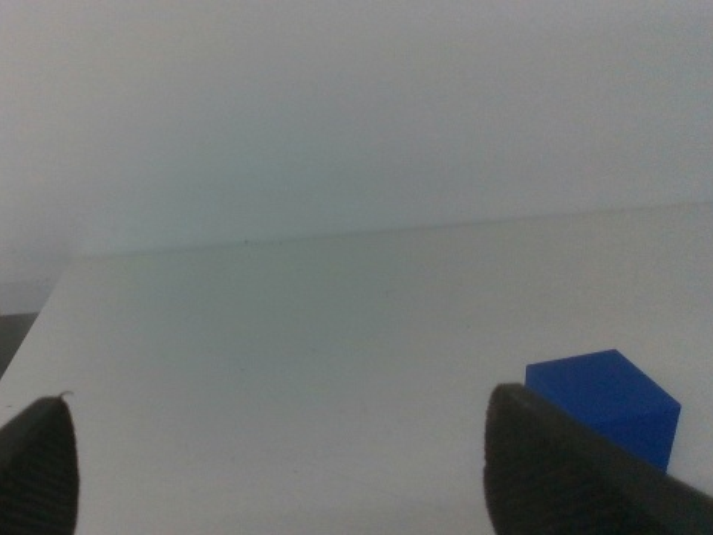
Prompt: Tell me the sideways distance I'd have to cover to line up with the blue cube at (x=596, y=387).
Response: 16.2 centimeters right

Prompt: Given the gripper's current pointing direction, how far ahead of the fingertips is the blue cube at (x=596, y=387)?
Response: 18.9 centimeters

